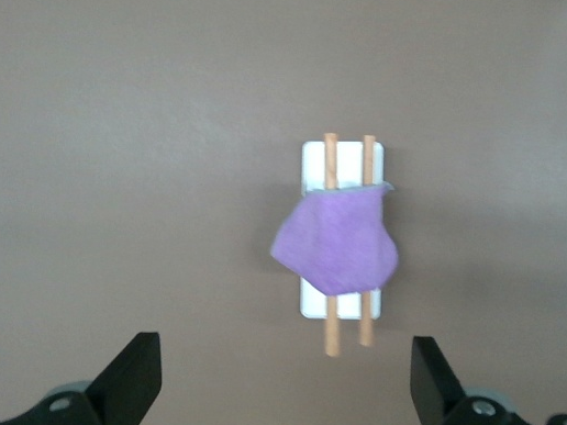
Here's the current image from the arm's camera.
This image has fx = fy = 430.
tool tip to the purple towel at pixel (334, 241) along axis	282 mm
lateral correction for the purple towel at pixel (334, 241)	right by 31 mm
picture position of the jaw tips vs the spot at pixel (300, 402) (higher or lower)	higher
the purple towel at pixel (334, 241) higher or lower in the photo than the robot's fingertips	higher
